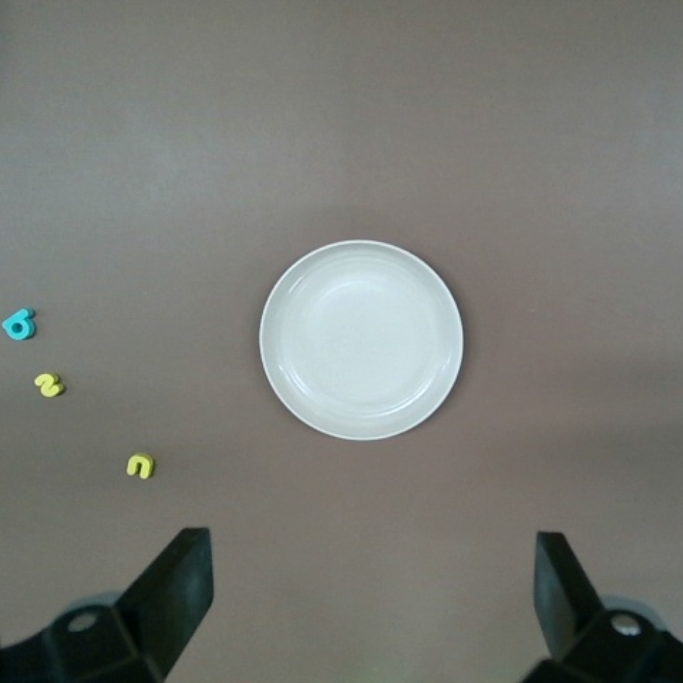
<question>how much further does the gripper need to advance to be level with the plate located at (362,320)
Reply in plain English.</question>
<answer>It's 39.5 cm.</answer>
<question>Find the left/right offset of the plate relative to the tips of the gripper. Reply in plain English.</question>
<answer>3.8 cm to the left to line up with the plate.</answer>
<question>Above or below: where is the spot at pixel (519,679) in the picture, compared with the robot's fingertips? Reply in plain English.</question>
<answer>In the picture, the spot at pixel (519,679) is below the robot's fingertips.</answer>
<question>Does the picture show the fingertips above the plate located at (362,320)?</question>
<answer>No.</answer>
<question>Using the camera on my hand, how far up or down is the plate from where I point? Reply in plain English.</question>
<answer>3.7 cm up in the wrist view.</answer>
